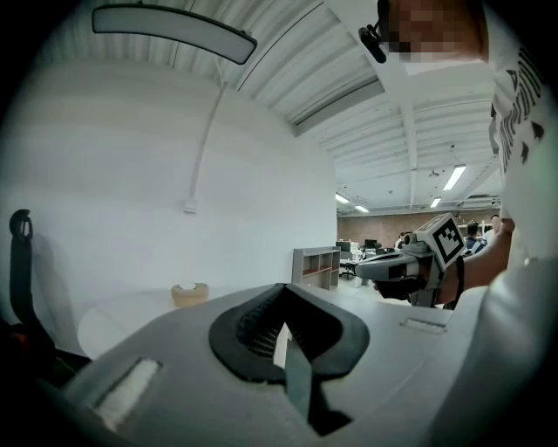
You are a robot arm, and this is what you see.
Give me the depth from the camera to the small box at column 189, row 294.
The small box at column 189, row 294 lies at roughly 0.61 m from the camera.
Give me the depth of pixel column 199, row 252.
Pixel column 199, row 252 lies at roughly 0.84 m from the camera.
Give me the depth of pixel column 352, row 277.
Pixel column 352, row 277 lies at roughly 3.78 m from the camera.
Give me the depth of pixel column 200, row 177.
Pixel column 200, row 177 lies at roughly 0.86 m from the camera.
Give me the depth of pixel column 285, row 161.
Pixel column 285, row 161 lies at roughly 1.39 m from the camera.
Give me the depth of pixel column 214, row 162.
Pixel column 214, row 162 lies at roughly 0.91 m from the camera.
